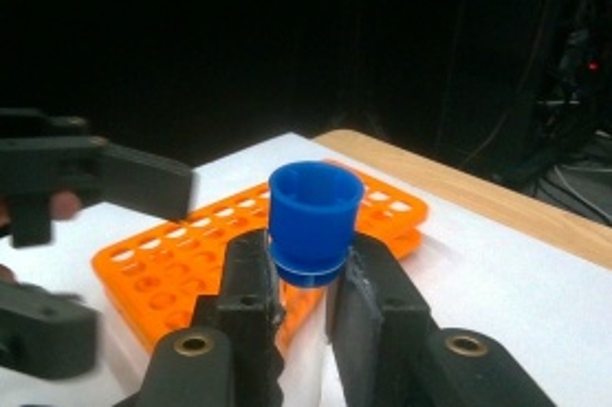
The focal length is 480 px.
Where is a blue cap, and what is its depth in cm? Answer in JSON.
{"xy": [315, 188], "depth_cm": 7.4}
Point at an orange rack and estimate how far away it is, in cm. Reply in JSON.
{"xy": [159, 267], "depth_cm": 33.8}
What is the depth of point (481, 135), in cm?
146.2
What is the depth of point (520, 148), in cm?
147.7
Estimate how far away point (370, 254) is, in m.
0.088
